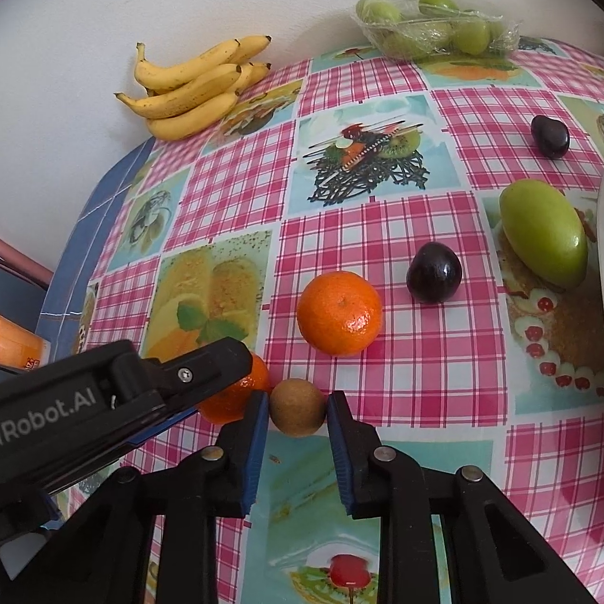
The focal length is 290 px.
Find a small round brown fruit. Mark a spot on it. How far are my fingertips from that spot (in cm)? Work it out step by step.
Where the fingertips would meet: at (296, 401), depth ≈ 12.9 cm
Small round brown fruit: at (297, 406), depth ≈ 11.7 cm
Ahead = object depth − fingertip depth = 11.7 − 12.9 = -1.2 cm
Right of the fingertips ≈ 0.0 cm
Down from the fingertips ≈ -0.2 cm
Straight-line distance = √(ahead² + right² + down²) = √((-1.2)² + 0.0² + (-0.2)²) = 1.2 cm
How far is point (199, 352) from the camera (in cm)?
10.9
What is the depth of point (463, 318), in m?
0.12
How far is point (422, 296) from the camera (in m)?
0.12
